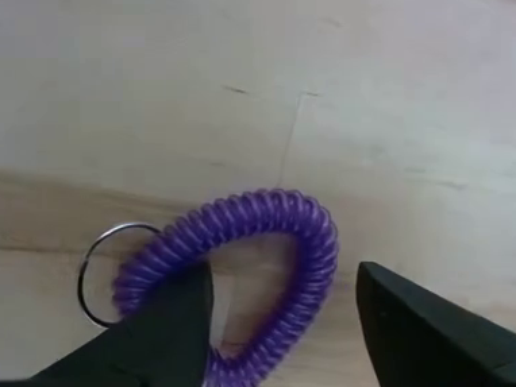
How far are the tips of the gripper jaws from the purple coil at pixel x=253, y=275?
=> 13 mm
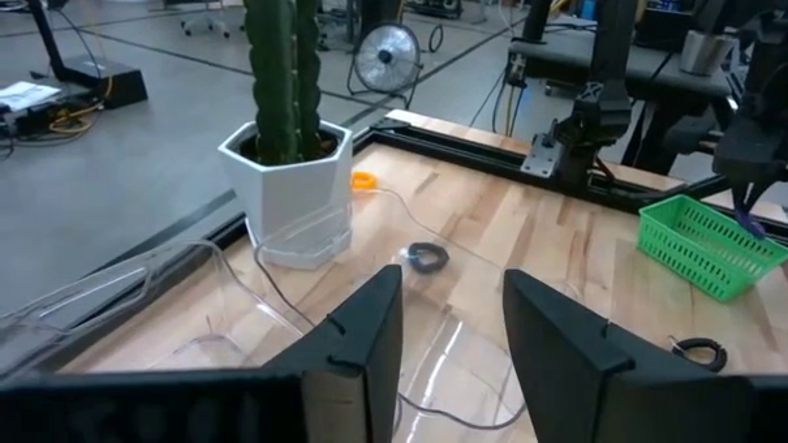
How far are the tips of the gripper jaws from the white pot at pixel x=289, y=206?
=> 369 mm
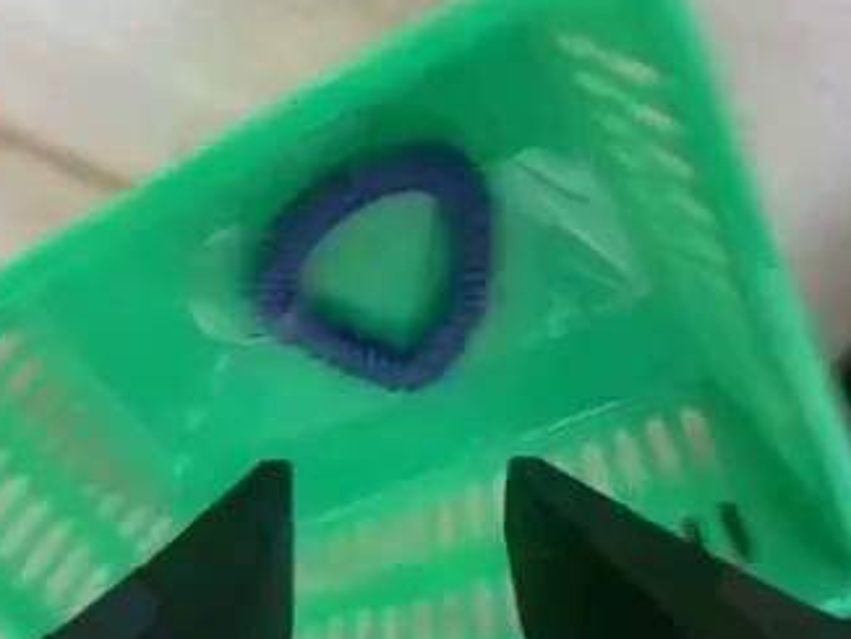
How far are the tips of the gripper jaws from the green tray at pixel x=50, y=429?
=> 105 mm
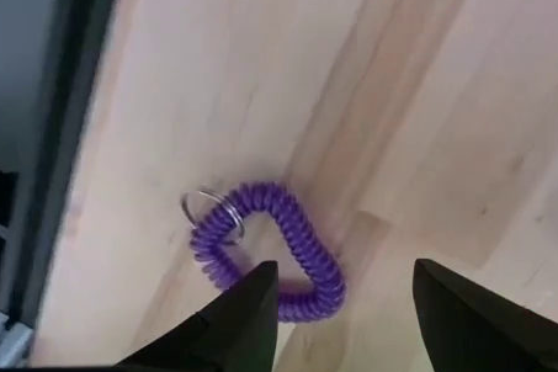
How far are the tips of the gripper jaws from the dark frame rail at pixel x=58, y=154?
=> 114 mm
